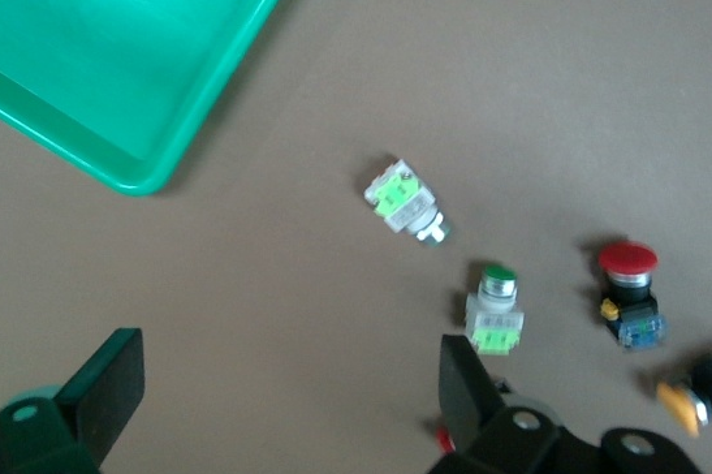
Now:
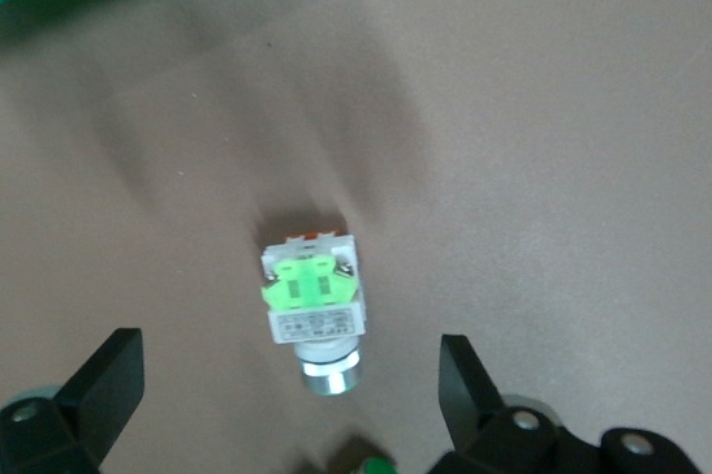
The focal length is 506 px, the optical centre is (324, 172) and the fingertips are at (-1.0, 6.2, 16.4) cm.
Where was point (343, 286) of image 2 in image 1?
[411, 184]
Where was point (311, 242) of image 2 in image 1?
[384, 175]
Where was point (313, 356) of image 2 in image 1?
[418, 227]
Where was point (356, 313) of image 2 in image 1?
[424, 193]
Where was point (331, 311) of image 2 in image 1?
[413, 199]
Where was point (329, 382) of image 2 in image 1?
[434, 236]
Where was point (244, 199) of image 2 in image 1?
[338, 177]
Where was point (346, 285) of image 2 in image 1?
[412, 182]
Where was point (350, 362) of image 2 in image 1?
[439, 218]
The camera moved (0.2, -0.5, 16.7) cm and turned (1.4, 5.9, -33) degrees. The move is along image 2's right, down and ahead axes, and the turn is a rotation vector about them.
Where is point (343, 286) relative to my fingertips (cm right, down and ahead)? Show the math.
Same point in image 1: (411, 184)
Lens distortion: small
Corrected for the turn = (411, 184) rotated by (-1.4, -5.9, 33) degrees = (337, 226)
Disparity in y = 226 - 286 = -60 px
Pixels from centre = 226 - 172 = 54 px
Depth = (focal length * move down - pixels from centre * move ahead) / disparity = (506 * (-0.5) - 54 * 16.7) / (-60) = (-253 - 901.8) / (-60) = -1154.8 / (-60) = 19.2 cm
Right of the camera = (x - centre x) * depth / focal length = (343 - 324) * 19.2 / 506 = 0.7 cm
Down from the camera = (y - centre y) * depth / focal length = (286 - 172) * 19.2 / 506 = 4.3 cm
From the fingertips = (right, down, depth) - fingertips = (0.7, 4.3, 19.2) - (-1.0, 6.2, 16.4) = (1.7, -1.9, 2.8) cm
Is that point where the fingertips would close? no
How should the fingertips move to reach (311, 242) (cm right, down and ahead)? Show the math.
Same point in image 1: (384, 175)
Lens distortion: small
Corrected for the turn = (384, 175) rotated by (-1.4, -5.9, 33) degrees = (320, 204)
Disparity in y = 204 - 242 = -38 px
Pixels from centre = 204 - 172 = 32 px
Depth = (focal length * move down - pixels from centre * move ahead) / disparity = (506 * (-0.5) - 32 * 16.7) / (-38) = (-253 - 534.4) / (-38) = -787.4 / (-38) = 20.7 cm
Right of the camera = (x - centre x) * depth / focal length = (311 - 324) * 20.7 / 506 = -0.5 cm
Down from the camera = (y - centre y) * depth / focal length = (242 - 172) * 20.7 / 506 = 2.9 cm
From the fingertips = (right, down, depth) - fingertips = (-0.5, 2.9, 20.7) - (-1.0, 6.2, 16.4) = (0.5, -3.3, 4.3) cm
Is that point where the fingertips would close? no
